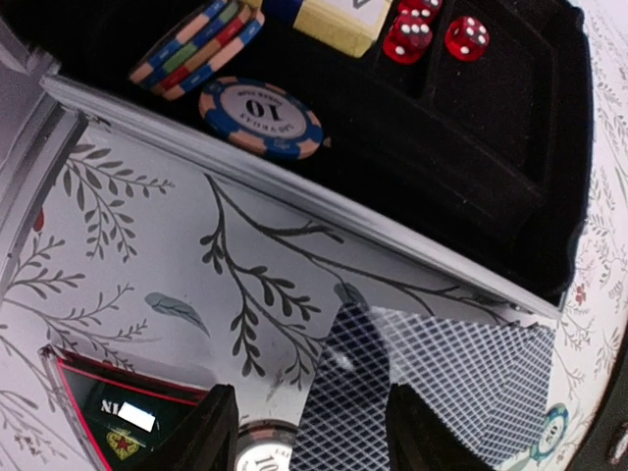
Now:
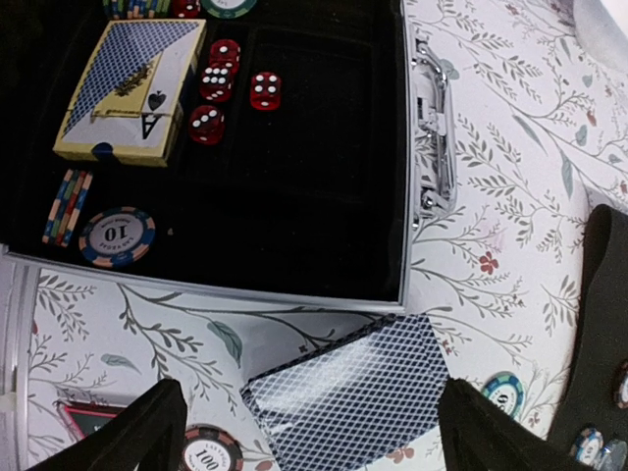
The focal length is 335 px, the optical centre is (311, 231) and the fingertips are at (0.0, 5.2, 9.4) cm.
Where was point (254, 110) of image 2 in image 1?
[447, 51]
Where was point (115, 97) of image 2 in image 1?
out of view
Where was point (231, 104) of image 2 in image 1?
[435, 31]
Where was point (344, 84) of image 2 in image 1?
[521, 73]
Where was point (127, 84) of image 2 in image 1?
out of view
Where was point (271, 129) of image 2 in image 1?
[459, 79]
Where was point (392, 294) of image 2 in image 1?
[555, 299]
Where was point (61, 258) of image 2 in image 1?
[166, 112]
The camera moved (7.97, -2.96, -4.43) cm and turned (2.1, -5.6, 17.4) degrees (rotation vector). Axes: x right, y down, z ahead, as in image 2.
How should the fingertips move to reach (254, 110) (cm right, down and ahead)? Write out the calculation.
In image 1: (447, 51)
Lens distortion: too large to triangulate
Estimated depth ≈ 17.2 cm
Right of the camera ≈ -3.1 cm
Down from the camera ≈ -6.6 cm
From the fingertips = (right, down, depth) - fingertips = (-3.1, -6.6, 17.2) - (0.0, 5.2, 9.4) = (-3.1, -11.8, 7.8) cm
Would closing now pinch that exact spot? no
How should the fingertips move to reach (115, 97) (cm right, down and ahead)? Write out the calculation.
In image 1: out of view, so can't triangulate
Estimated depth ≈ 14.3 cm
Right of the camera ≈ -10.1 cm
Down from the camera ≈ -6.9 cm
From the fingertips = (right, down, depth) - fingertips = (-10.1, -6.9, 14.3) - (0.0, 5.2, 9.4) = (-10.1, -12.1, 4.9) cm
Would closing now pinch that exact spot? no
